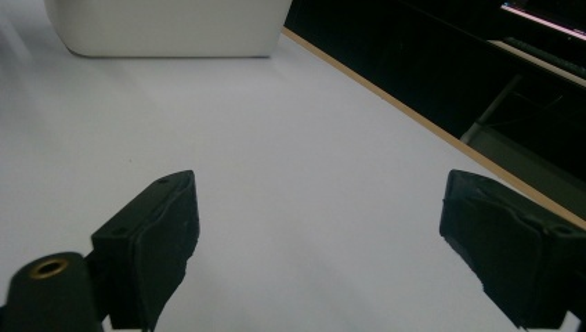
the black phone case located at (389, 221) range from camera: not in frame
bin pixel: (166, 26)
